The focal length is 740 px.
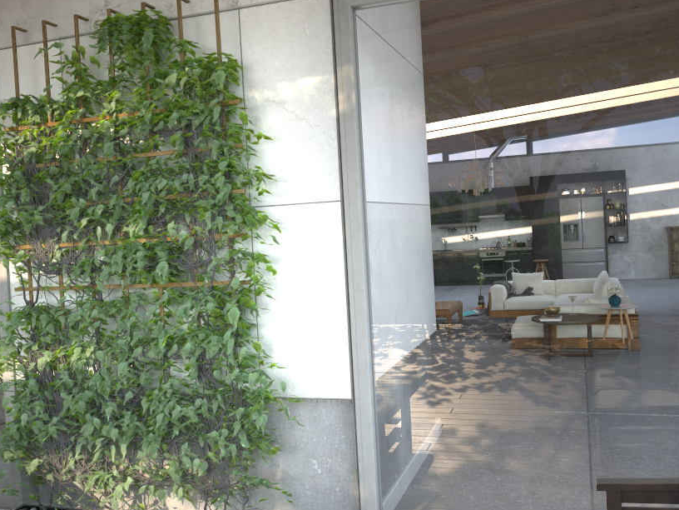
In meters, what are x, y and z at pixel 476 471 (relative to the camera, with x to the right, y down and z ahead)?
(0.62, 0.97, 3.37)

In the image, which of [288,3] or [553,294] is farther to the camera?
[288,3]

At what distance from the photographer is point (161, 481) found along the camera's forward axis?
3688 mm

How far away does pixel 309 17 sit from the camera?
3.47 meters

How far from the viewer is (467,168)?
3.31 m

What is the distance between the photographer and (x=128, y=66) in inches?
145

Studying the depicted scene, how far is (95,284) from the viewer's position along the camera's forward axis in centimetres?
375

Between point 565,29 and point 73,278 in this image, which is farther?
point 73,278

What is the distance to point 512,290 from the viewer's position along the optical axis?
328cm

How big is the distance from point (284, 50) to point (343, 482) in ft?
6.92

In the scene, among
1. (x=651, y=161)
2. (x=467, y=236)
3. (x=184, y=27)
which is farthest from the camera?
(x=184, y=27)

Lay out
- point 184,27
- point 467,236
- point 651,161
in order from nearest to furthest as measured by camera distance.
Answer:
point 651,161 → point 467,236 → point 184,27

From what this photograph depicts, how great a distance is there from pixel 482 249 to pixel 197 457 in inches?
65.4

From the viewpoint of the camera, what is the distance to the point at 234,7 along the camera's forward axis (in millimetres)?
3549

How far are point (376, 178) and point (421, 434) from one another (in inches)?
47.3

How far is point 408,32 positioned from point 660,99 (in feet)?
3.62

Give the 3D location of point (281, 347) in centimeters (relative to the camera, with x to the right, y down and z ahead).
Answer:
(-28, 45, 360)

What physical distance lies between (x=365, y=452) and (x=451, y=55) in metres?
1.86

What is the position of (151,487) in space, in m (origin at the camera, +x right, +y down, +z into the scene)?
(-0.96, 1.18, 3.71)

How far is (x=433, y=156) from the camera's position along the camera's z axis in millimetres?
3350

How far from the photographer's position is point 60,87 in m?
3.91

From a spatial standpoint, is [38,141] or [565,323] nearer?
[565,323]

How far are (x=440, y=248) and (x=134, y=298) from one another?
60.1 inches
